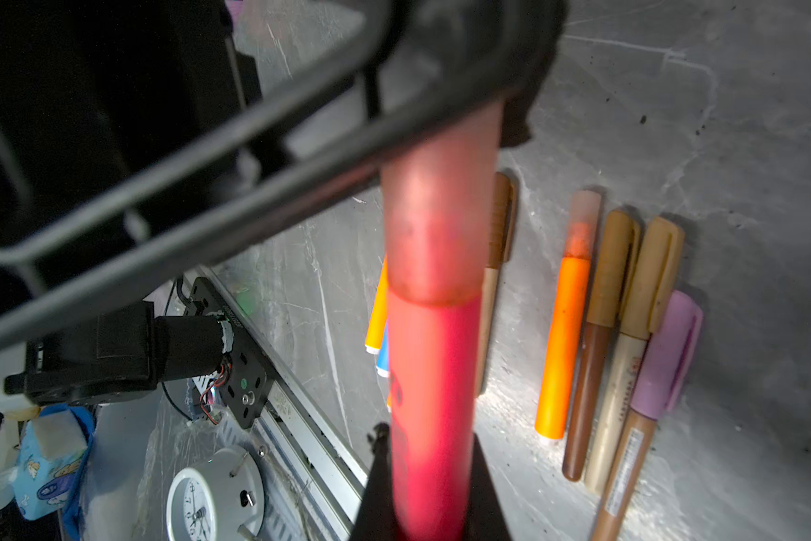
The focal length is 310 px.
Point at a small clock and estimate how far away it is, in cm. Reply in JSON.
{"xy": [215, 503], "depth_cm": 27.0}
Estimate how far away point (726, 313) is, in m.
0.147
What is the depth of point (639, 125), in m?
0.171
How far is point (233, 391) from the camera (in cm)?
33.9
